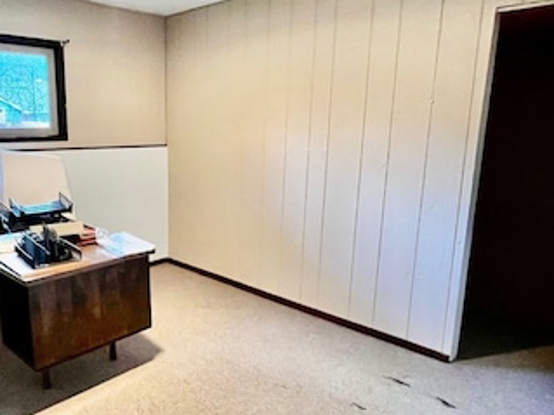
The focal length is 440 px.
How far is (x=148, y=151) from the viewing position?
409 cm

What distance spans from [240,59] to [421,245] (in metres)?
1.96

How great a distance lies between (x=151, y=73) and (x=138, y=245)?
219 cm

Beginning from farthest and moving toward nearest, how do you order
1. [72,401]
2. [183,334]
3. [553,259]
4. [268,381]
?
1. [553,259]
2. [183,334]
3. [268,381]
4. [72,401]

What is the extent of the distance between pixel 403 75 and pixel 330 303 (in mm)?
1603

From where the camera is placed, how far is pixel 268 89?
3.50 meters

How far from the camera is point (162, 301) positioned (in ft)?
11.4

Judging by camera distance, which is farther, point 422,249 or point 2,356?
point 422,249

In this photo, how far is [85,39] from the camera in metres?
3.44

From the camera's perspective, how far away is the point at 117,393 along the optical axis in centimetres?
221

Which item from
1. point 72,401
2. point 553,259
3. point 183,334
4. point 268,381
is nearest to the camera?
point 72,401

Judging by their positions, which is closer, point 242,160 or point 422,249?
point 422,249

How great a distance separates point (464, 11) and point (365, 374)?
2076 millimetres

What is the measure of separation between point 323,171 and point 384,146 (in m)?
0.46

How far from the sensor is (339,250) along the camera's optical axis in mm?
3294

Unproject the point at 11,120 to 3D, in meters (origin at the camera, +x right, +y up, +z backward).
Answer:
(-2.06, 0.68, -3.07)

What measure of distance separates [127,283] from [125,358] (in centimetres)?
52

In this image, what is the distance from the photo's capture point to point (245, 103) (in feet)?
12.0

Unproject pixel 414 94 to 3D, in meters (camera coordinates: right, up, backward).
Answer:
(0.76, 0.67, -2.88)

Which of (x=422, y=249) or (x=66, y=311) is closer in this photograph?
(x=66, y=311)

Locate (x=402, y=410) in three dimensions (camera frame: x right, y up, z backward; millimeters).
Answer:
(586, -1020, -2390)

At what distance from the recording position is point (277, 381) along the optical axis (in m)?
2.52

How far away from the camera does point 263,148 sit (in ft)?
11.8
